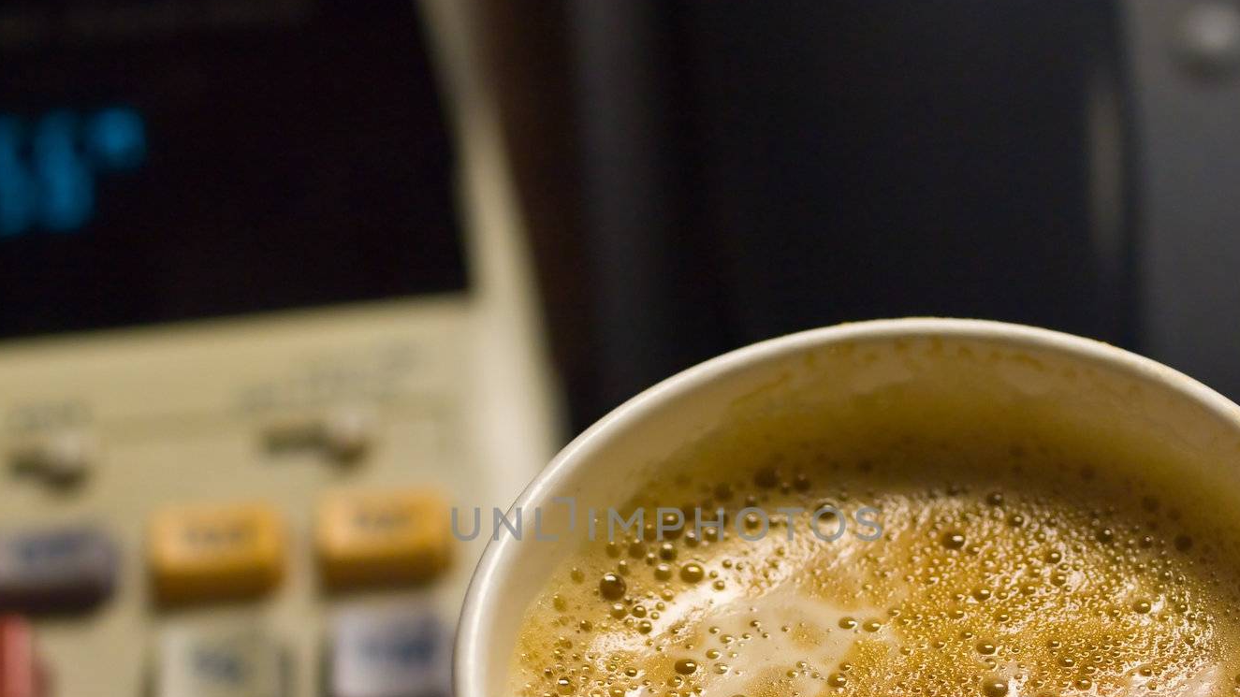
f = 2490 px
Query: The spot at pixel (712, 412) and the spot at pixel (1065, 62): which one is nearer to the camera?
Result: The spot at pixel (712, 412).
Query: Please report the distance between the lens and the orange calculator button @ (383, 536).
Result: About 281 mm.
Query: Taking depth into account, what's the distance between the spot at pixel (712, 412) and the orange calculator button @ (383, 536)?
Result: About 72 mm.
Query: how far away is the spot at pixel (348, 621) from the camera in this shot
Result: About 276 mm.
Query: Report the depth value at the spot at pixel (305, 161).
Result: About 300 mm.
